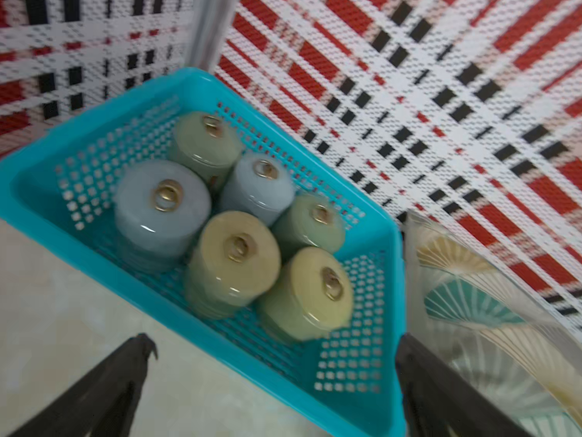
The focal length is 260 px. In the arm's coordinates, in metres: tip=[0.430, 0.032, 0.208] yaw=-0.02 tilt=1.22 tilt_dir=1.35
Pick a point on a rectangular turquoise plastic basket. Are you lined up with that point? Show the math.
Rectangular turquoise plastic basket: at (51, 187)
Where the gripper would land if lowered vertically: (160, 400)
Offset right in the picture ≈ -0.130 m
Offset up in the picture ≈ 0.118 m
Picture right, in the arm's axes = (cos(yaw), sin(yaw)) = (cos(-0.02), sin(-0.02)) = (1.000, -0.020)
Picture up, in the arm's axes = (-sin(yaw), cos(yaw)) = (0.020, 1.000)
Move = offset right × picture right + offset up × picture up = -0.130 × (1.000, -0.020) + 0.118 × (0.020, 1.000) = (-0.128, 0.121) m
Goal = tip + move = (0.430, 0.032) + (-0.128, 0.121) = (0.302, 0.153) m
Distance to move = √((-0.128)² + 0.121²) = 0.176 m
Lined up (within 0.02 m)? 0.176 ≥ 0.02, so no
